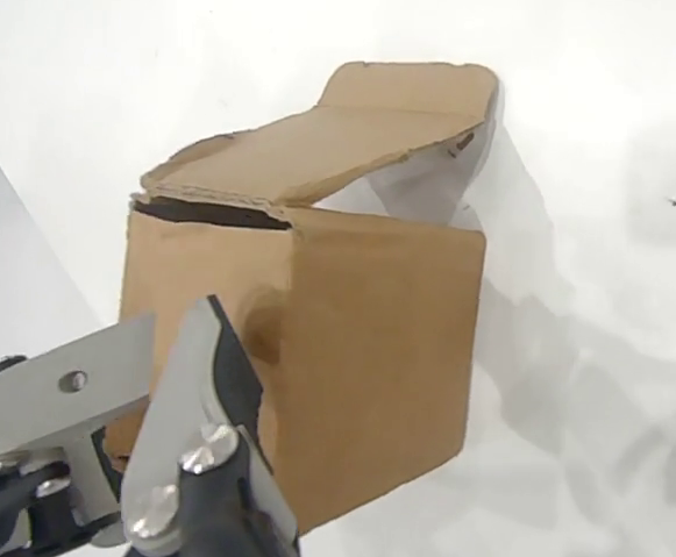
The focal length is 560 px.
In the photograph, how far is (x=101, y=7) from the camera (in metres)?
0.38

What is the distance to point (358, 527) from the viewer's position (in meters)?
0.23

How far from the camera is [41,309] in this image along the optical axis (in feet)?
7.50

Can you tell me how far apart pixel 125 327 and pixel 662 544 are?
163 mm

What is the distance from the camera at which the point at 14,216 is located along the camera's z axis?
245.6cm

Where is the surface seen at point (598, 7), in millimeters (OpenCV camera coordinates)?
(81, -86, 160)

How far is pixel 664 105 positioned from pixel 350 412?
0.13 meters

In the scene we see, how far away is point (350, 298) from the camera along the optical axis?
150 millimetres

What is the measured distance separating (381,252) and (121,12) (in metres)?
0.29

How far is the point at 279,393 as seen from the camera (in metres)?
0.14

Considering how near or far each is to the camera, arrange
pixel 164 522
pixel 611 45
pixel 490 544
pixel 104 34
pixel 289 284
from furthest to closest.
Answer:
pixel 104 34, pixel 490 544, pixel 611 45, pixel 289 284, pixel 164 522

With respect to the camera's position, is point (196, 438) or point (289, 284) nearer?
point (196, 438)

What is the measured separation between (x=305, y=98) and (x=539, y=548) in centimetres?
20.1

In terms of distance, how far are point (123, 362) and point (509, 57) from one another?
14.9 cm

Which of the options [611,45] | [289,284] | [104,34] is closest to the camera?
[289,284]

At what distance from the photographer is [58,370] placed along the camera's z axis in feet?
0.51

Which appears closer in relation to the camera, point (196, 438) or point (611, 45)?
point (196, 438)

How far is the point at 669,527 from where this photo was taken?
148mm

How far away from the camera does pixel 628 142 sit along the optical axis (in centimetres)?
15.5

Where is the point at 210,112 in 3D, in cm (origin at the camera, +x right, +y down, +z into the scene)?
(-6.0, -8.2, 29.9)

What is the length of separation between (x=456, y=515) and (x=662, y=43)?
0.571 ft

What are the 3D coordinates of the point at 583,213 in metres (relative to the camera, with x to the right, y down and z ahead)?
(0.078, -0.020, 0.165)

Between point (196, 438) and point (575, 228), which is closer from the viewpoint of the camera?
point (196, 438)
